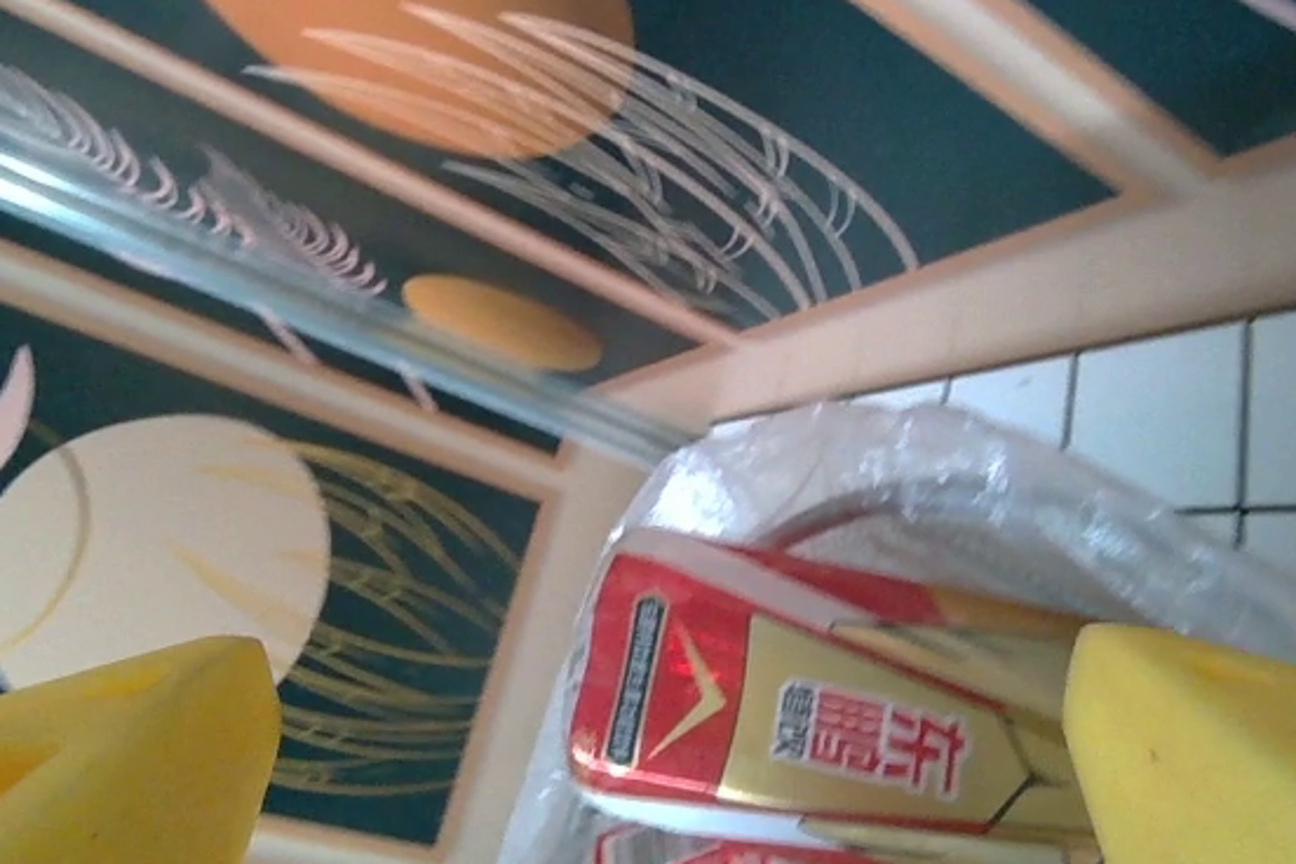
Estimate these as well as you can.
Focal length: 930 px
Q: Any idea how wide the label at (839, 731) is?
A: about 0.6 in
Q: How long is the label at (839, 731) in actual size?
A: about 1.4 in
